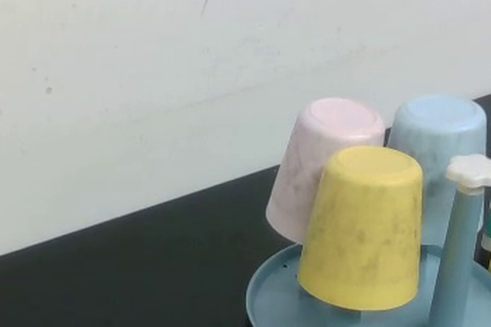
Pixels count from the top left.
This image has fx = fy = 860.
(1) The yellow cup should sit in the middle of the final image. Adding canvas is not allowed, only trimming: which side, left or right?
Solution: left
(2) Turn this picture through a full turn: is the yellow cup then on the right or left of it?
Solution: right
